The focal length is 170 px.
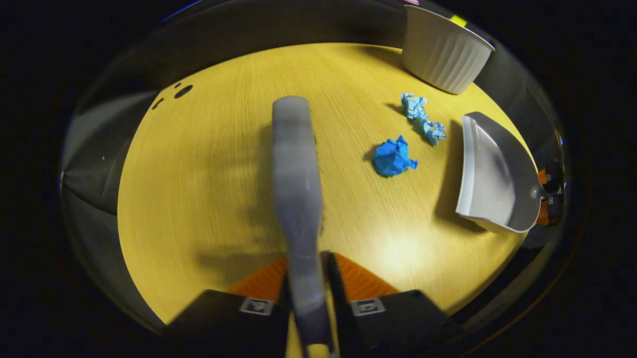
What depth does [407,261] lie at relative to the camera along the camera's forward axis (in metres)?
0.13

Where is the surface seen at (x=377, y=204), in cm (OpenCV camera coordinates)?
(5.7, 2.8, 15.6)

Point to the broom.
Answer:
[295, 175]

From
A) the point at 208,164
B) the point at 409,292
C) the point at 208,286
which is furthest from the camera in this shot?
the point at 208,164

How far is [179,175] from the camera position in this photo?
16.4 cm

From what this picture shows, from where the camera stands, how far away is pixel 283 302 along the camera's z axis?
6.9 centimetres

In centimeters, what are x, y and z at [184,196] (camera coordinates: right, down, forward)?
(-15.6, 2.2, 15.2)

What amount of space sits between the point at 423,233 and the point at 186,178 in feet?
0.92

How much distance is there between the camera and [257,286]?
0.259 feet

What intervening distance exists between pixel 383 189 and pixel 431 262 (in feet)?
0.36

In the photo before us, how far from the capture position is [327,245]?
13.9cm

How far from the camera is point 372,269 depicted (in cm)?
13.0

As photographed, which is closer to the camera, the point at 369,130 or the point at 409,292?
the point at 409,292

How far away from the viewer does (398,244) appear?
14.0cm

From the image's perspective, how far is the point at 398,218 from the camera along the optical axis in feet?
0.49

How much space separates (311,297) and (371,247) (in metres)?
0.08

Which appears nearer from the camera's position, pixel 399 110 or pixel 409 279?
pixel 409 279

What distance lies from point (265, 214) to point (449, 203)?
0.21m
